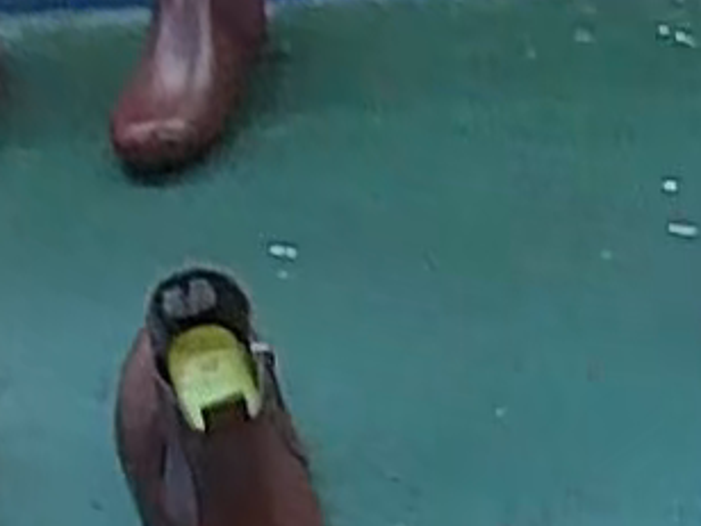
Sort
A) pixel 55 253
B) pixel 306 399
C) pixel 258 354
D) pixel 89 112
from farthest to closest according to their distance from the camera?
1. pixel 89 112
2. pixel 55 253
3. pixel 306 399
4. pixel 258 354

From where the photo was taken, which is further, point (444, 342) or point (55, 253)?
point (55, 253)

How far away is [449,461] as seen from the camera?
805 mm

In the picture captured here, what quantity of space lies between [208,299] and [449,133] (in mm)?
373

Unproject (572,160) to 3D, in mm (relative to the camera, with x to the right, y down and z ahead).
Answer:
(144, -67, 1034)

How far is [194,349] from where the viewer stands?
2.375 feet

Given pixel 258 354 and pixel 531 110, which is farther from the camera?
pixel 531 110

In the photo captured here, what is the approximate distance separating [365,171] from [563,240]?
0.480 feet

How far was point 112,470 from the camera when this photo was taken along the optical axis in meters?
0.84

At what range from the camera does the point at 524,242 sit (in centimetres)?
97.0

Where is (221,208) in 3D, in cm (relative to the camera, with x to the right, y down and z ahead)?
(-7.9, -3.4, 100.5)

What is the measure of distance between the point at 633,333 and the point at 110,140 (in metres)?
0.40

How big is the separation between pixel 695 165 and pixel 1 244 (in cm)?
44.4

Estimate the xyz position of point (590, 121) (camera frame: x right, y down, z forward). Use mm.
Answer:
(161, -95, 1072)

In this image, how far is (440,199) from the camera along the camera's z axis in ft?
3.34

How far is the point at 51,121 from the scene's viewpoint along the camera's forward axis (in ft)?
3.68

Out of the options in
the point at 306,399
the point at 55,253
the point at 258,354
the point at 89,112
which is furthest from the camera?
the point at 89,112

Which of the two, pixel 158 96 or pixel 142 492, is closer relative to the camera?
pixel 142 492

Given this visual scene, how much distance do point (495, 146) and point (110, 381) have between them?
1.010 feet

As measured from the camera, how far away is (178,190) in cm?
102.3

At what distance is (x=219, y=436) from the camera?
2.112 feet

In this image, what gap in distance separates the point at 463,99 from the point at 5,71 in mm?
341

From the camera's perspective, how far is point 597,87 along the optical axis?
1.10 meters
